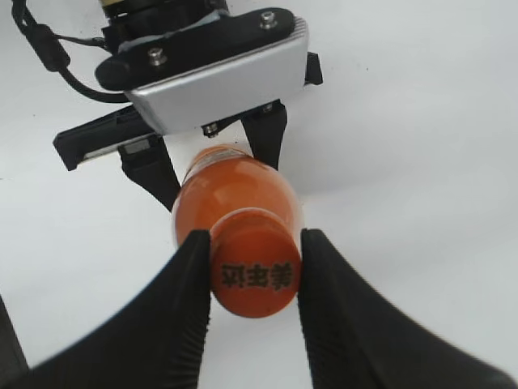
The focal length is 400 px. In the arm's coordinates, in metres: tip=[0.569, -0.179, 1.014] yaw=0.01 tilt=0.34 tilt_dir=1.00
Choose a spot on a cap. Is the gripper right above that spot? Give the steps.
Cap: at (254, 274)
Where the gripper would land: (257, 262)
Gap right in the image ~ -0.001 m
Gap up in the image ~ -0.003 m
Image right, in the arm's axes = (cos(yaw), sin(yaw)) = (cos(0.01), sin(0.01)) = (1.000, 0.010)
Image up, in the arm's axes = (-sin(yaw), cos(yaw)) = (-0.010, 1.000)
Move = gap right * image right + gap up * image up = -0.001 * (1.000, 0.010) + (-0.003) * (-0.010, 1.000) = (-0.001, -0.003) m
Target = tip + move = (0.569, -0.179) + (-0.001, -0.003) = (0.568, -0.182) m
Distance to move = sqrt((-0.001)**2 + (-0.003)**2) = 0.003 m
Lined up (within 0.02 m)? 0.003 < 0.02, so yes
